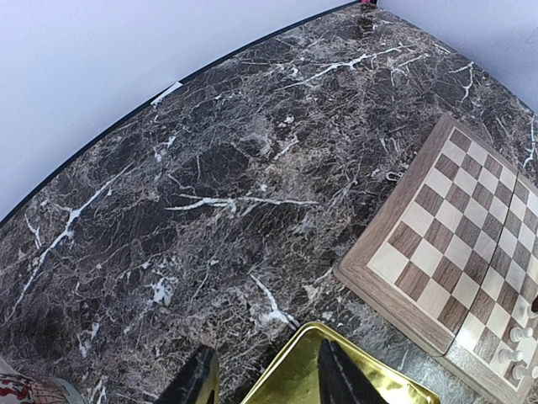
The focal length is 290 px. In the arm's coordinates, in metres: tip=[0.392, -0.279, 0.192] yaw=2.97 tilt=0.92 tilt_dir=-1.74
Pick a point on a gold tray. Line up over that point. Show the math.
Gold tray: pixel (288, 380)
Going straight down, the gripper lands at: (268, 350)
Error right in the image ~ 0.018 m
Error up in the image ~ -0.030 m
Image right, in the arm's axes = (cos(yaw), sin(yaw)) = (cos(2.97), sin(2.97)) = (-0.985, 0.171)
Image up, in the arm's axes = (-sin(yaw), cos(yaw)) = (-0.171, -0.985)
Move = error right * image right + error up * image up = 0.018 * (-0.985, 0.171) + (-0.030) * (-0.171, -0.985) = (-0.013, 0.033) m
Target = tip + move = (0.392, -0.279) + (-0.013, 0.033) = (0.379, -0.246) m
Length of the move = sqrt((-0.013)**2 + 0.033**2) = 0.035 m
Already lined up (within 0.02 m)? 0.035 >= 0.02, so no
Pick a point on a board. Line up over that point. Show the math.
Board: pixel (443, 261)
Going straight down, the gripper lands at: (268, 350)
Error right in the image ~ 0.182 m
Error up in the image ~ 0.069 m
Image right, in the arm's axes = (cos(yaw), sin(yaw)) = (cos(2.97), sin(2.97)) = (-0.985, 0.171)
Image up, in the arm's axes = (-sin(yaw), cos(yaw)) = (-0.171, -0.985)
Move = error right * image right + error up * image up = 0.182 * (-0.985, 0.171) + 0.069 * (-0.171, -0.985) = (-0.191, -0.037) m
Target = tip + move = (0.392, -0.279) + (-0.191, -0.037) = (0.201, -0.316) m
Length of the move = sqrt((-0.191)**2 + (-0.037)**2) = 0.195 m
Already lined up (within 0.02 m)? 0.195 >= 0.02, so no
